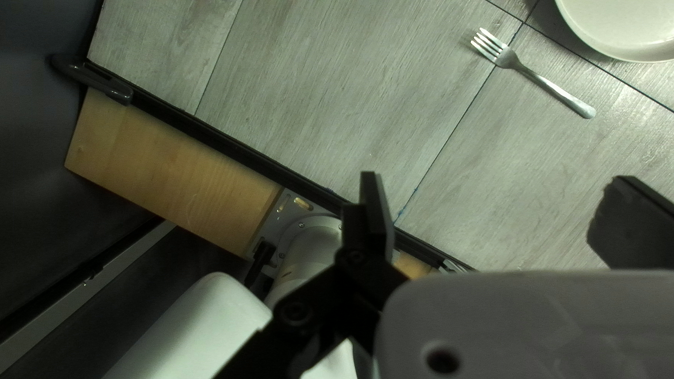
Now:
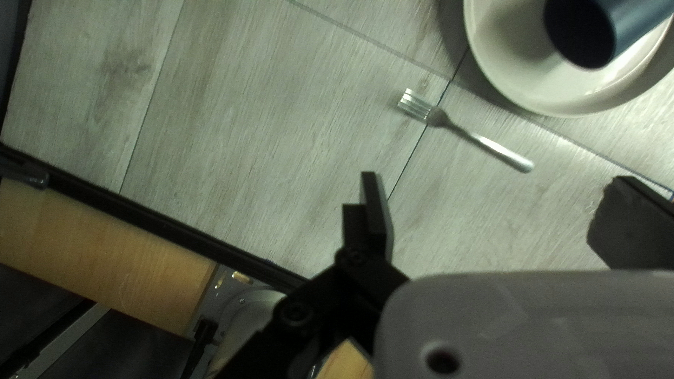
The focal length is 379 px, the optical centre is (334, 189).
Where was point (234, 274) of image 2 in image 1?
[295, 199]
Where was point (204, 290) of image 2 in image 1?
[266, 213]
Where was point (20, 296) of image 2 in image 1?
[91, 212]
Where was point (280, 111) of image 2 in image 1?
[354, 43]
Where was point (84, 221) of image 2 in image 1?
[159, 140]
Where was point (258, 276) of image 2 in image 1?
[319, 201]
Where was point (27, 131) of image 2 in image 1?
[114, 50]
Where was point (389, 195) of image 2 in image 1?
[450, 134]
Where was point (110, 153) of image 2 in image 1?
[189, 75]
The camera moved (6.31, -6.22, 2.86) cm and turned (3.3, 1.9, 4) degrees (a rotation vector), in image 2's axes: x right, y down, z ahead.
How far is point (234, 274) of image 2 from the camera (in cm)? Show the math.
Same point in image 1: (295, 199)
Lens distortion: small
Without the rotation = (295, 199) rotated by (-3.3, -1.9, -4) degrees = (284, 224)
Shift in x = 284 - 234 = 50 px
Pixels from centre = 284 - 334 = -50 px
Depth = (focal length * move right - pixels from centre * move ahead) / shift = (379 * 6.31 - (-50) * 2.86) / 50 = (2391.49 - (-143)) / 50 = 2534.49 / 50 = 50.7 cm
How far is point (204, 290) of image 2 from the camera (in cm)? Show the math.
Same point in image 1: (266, 213)
Lens distortion: small
Without the rotation = (266, 213) rotated by (-3.3, -1.9, -4) degrees = (255, 240)
Shift in x = 255 - 204 = 51 px
Pixels from centre = 255 - 334 = -79 px
Depth = (focal length * move right - pixels from centre * move ahead) / shift = (379 * 6.31 - (-79) * 2.86) / 51 = (2391.49 - (-225.94)) / 51 = 2617.43 / 51 = 51.3 cm
